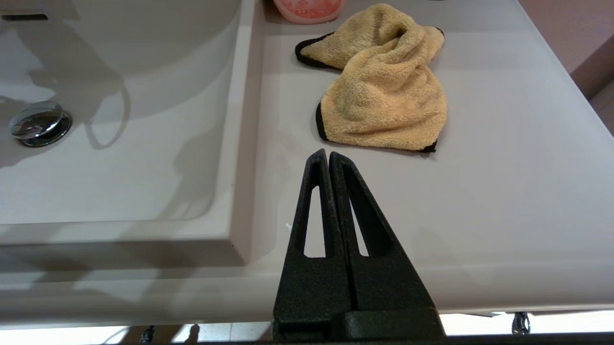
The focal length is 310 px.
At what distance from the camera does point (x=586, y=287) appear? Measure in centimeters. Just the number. 24.5
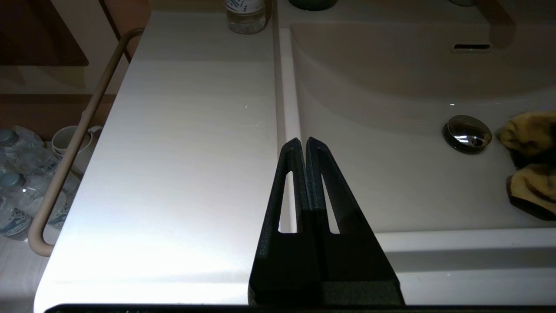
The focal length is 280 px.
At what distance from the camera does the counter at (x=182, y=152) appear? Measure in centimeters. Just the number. 32.6
